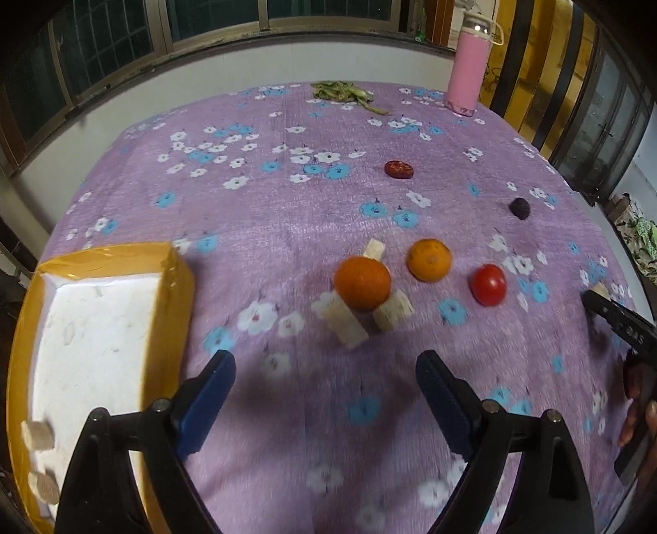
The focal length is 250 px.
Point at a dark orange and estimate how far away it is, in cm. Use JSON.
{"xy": [361, 281], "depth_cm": 14.1}
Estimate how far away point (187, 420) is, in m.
0.064
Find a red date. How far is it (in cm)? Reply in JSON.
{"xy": [398, 169], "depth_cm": 22.5}
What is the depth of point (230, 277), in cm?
17.5
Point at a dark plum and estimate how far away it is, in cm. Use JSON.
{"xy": [519, 207], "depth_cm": 20.8}
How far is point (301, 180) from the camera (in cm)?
22.8
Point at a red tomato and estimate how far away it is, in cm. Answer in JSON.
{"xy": [488, 284], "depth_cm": 14.9}
